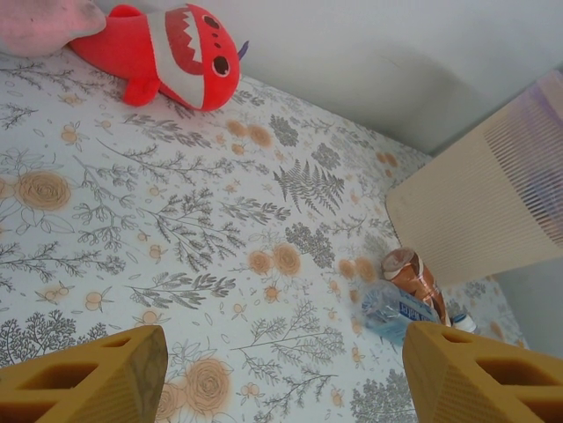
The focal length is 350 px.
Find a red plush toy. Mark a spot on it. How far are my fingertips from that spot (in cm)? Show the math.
Where the fingertips would meet: pixel (284, 340), depth ≈ 9.3 cm
Red plush toy: pixel (179, 53), depth ≈ 37.6 cm
Ahead = object depth - fingertip depth = 37.6 - 9.3 = 28.3 cm
Right of the fingertips ≈ -11.0 cm
Down from the fingertips ≈ -20.8 cm
Total distance = sqrt(ahead^2 + right^2 + down^2) = sqrt(28.3^2 + (-11.0)^2 + (-20.8)^2) = 36.8 cm
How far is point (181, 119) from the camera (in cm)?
43.6
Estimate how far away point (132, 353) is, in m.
0.075
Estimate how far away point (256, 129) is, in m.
0.518
